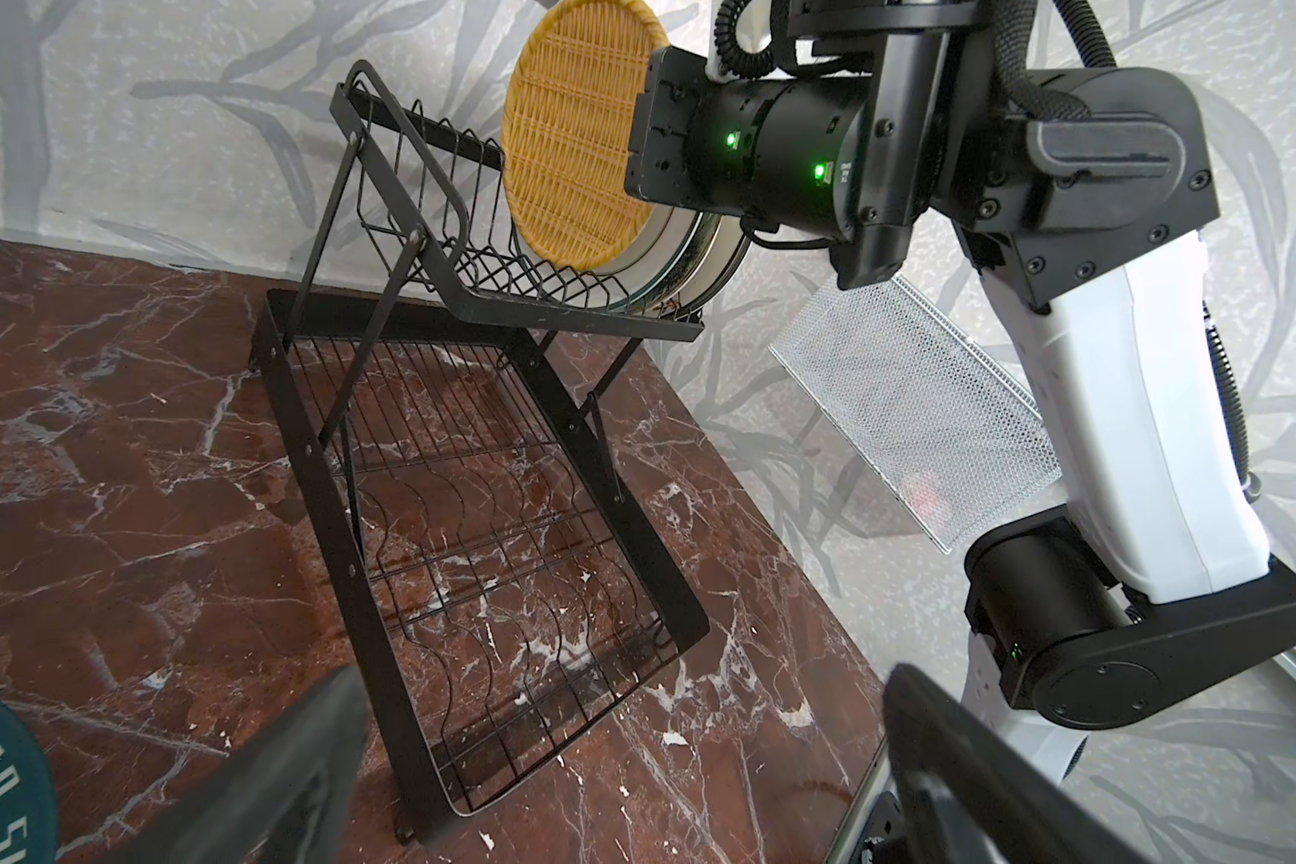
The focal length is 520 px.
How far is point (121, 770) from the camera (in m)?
0.266
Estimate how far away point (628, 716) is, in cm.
46.0
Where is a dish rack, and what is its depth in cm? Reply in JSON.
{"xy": [516, 598], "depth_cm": 47.2}
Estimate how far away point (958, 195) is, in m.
0.194
